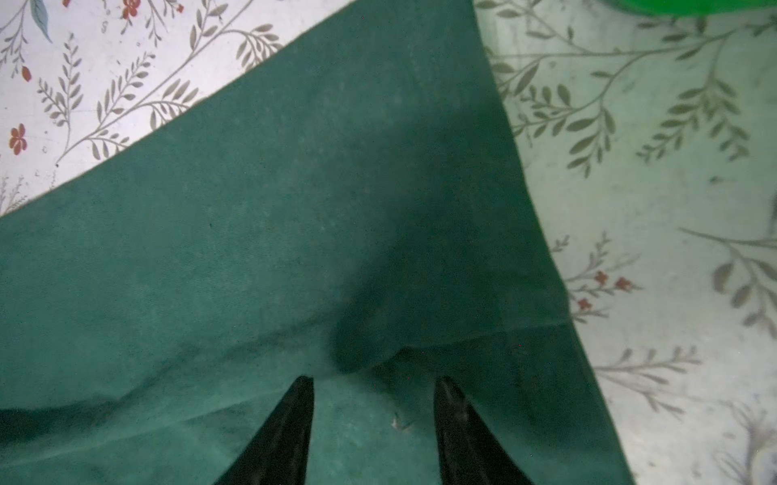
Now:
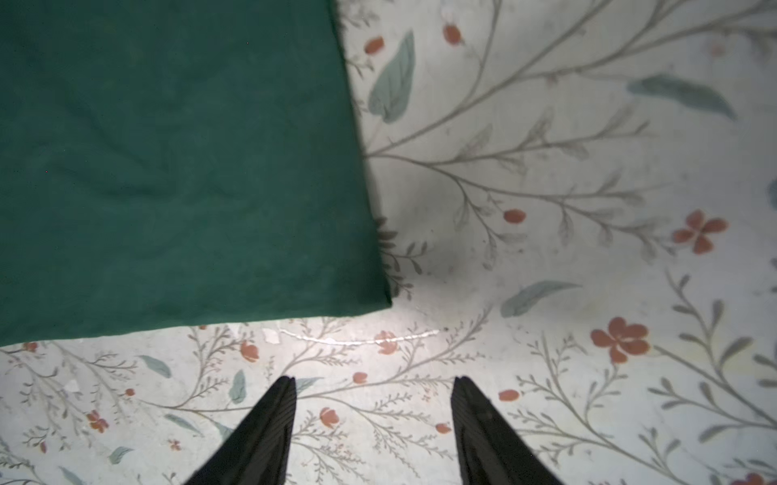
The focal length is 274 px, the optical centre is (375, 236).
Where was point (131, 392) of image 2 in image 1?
out of view
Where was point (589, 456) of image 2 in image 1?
out of view
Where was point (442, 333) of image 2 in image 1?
out of view
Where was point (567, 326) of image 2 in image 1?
out of view
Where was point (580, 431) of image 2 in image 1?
out of view
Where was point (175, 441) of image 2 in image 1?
out of view
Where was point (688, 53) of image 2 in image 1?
out of view
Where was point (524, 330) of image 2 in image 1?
out of view
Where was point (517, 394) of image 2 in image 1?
out of view
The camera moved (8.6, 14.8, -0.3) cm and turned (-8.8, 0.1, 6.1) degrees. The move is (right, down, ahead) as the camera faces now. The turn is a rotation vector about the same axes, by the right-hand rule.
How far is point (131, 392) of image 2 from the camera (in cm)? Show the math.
Same point in image 1: out of view, so can't triangulate
Depth ≈ 18.6 cm
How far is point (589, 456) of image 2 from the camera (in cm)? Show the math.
Same point in image 1: out of view, so can't triangulate
Depth ≈ 12.4 cm
